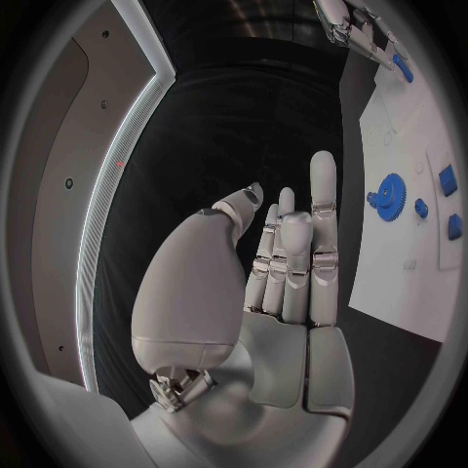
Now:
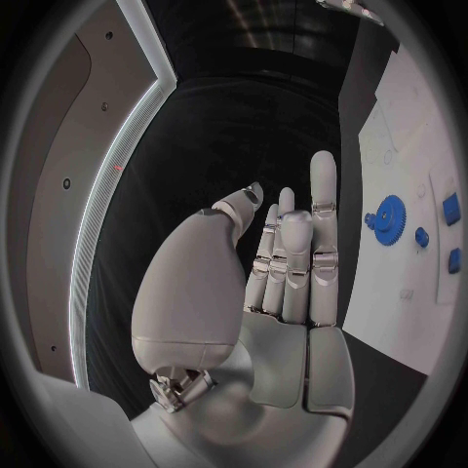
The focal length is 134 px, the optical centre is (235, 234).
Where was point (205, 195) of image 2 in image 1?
[209, 187]
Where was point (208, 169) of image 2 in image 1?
[211, 160]
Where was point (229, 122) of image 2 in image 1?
[231, 113]
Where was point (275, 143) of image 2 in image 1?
[277, 133]
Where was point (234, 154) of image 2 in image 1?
[237, 144]
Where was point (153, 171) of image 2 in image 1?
[155, 165]
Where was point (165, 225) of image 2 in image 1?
[169, 217]
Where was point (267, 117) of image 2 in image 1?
[268, 107]
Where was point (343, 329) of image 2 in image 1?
[349, 307]
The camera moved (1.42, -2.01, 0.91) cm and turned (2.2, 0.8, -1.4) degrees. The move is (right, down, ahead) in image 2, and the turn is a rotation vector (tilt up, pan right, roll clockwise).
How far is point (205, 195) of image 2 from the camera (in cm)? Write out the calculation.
In image 1: (209, 187)
Lens distortion: too large to triangulate
Depth ≈ 67.1 cm
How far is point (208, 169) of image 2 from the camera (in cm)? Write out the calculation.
In image 1: (211, 160)
Lens distortion: too large to triangulate
Depth ≈ 69.8 cm
